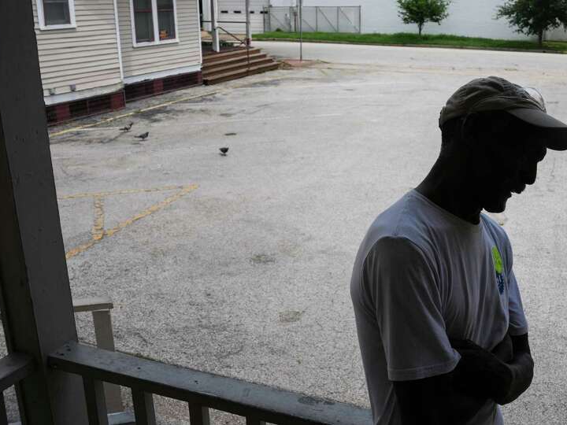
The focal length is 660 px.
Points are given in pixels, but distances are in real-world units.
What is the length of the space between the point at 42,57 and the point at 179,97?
4.90 meters

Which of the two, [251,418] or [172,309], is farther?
[172,309]

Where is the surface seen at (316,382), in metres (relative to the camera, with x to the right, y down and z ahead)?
(0.26, 1.34, 5.22)

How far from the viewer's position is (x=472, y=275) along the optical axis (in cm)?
186

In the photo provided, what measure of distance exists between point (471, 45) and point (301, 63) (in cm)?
1385

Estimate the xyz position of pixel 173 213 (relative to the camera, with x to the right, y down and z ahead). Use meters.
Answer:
(-1.54, 0.02, 9.41)

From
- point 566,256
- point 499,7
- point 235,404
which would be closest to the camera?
point 235,404

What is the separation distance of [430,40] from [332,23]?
9.24 meters

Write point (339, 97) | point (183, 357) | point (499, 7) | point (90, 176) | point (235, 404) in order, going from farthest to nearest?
point (499, 7), point (339, 97), point (90, 176), point (183, 357), point (235, 404)

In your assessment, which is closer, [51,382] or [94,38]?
[51,382]

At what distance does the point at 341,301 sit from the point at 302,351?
3.60ft

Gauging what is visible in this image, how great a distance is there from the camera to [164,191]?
413 inches

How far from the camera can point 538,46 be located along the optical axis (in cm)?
3630

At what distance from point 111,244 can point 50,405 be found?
223 inches

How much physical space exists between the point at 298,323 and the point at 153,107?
43.4 ft

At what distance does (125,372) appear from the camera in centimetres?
257

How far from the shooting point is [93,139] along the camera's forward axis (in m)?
14.5

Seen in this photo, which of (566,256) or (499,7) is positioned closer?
(566,256)

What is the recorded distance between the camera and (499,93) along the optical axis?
5.77ft

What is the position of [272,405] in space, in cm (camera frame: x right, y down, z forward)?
(-4, 67, 232)

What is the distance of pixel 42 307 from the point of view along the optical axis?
2.65 meters

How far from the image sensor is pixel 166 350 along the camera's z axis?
228 inches

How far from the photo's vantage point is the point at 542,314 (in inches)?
245
